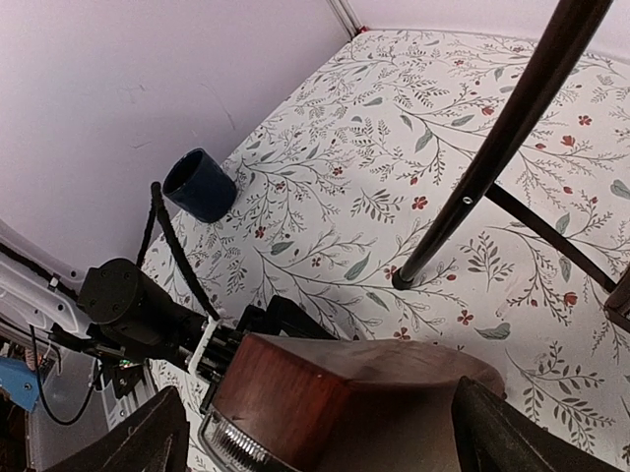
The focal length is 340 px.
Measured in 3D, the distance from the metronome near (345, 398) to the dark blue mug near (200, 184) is 0.43 meters.
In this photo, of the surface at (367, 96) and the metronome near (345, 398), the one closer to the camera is the metronome near (345, 398).
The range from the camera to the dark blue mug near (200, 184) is 0.45 meters.
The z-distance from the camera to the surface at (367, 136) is 0.43 meters.
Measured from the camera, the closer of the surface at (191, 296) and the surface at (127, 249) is the surface at (191, 296).
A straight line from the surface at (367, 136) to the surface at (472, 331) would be 0.28 meters long.
